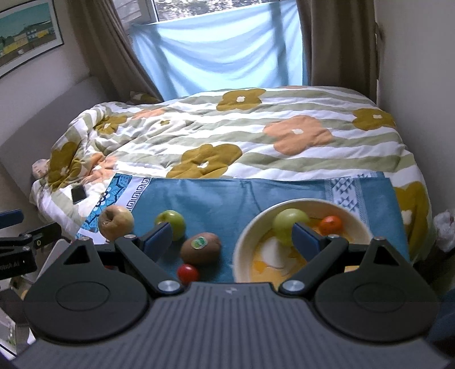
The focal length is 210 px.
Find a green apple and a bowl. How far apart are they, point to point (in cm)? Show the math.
Green apple: at (283, 223), depth ≈ 28.4 cm
Bowl: at (320, 209), depth ≈ 31.4 cm
Difference across the image ≈ 7.0 cm
Depth difference = 31.4 - 28.4 = 3.0 cm
Distance = √(difference across the image² + depth difference²) = √(7.0² + 3.0²) = 7.6 cm
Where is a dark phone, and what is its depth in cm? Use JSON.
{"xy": [78, 192], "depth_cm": 84.2}
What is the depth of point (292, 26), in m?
1.165
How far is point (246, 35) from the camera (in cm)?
127.3
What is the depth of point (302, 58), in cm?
126.8
